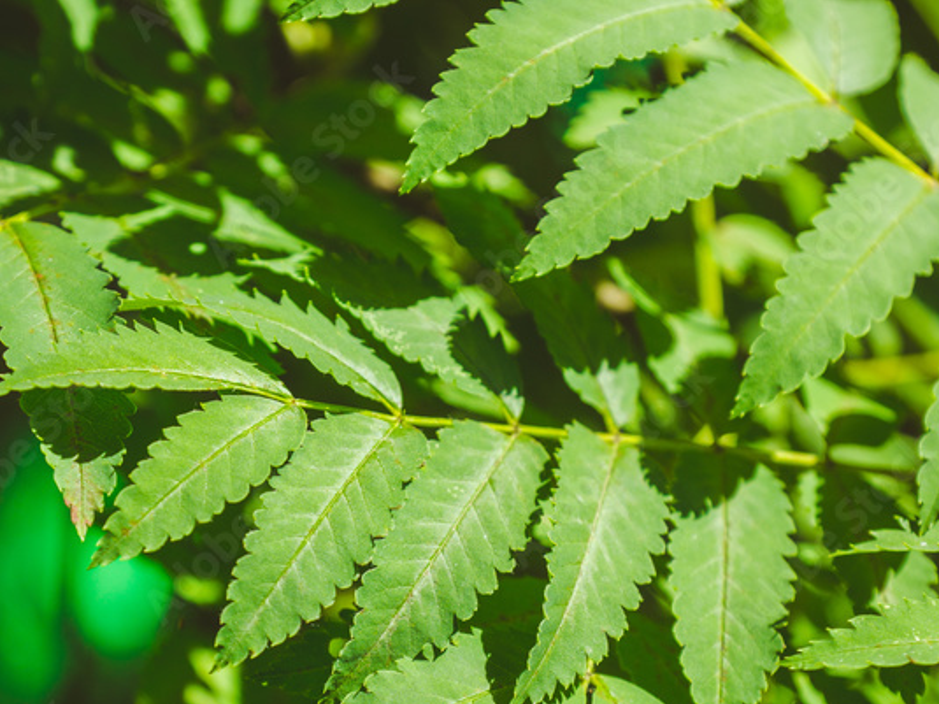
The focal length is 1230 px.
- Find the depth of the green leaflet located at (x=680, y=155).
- Depth: 18.8cm.
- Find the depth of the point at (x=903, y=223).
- Depth: 19.9cm.
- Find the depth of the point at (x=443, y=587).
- Depth: 17.2cm.
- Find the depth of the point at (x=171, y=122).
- Depth: 24.4cm.
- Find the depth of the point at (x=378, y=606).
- Depth: 16.9cm.
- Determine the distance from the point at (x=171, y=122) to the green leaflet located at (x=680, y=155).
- I get 10.8cm.
